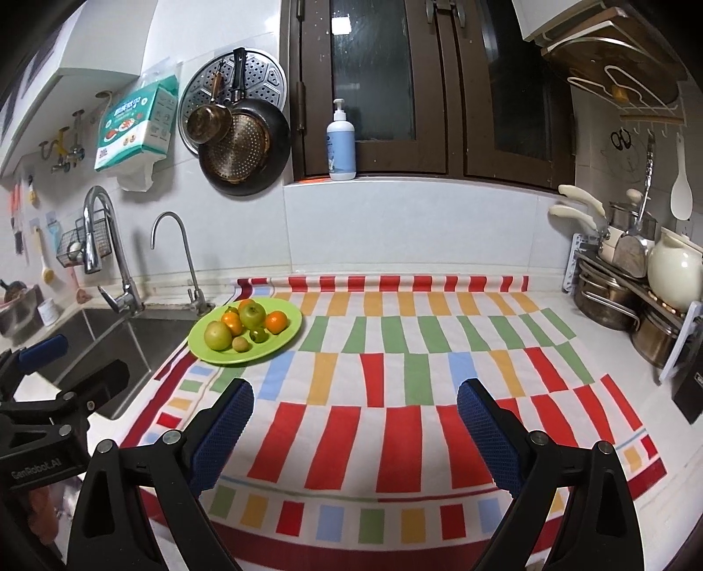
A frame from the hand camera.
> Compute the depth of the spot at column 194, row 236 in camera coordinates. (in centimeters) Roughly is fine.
60 cm
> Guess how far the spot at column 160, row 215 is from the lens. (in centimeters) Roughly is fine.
41 cm
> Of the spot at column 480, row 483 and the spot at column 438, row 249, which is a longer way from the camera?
the spot at column 438, row 249
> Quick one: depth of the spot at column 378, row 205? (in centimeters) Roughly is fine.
55 cm
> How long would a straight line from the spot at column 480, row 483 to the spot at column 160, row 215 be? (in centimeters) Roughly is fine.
65 cm
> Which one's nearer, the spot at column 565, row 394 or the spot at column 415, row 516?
the spot at column 415, row 516
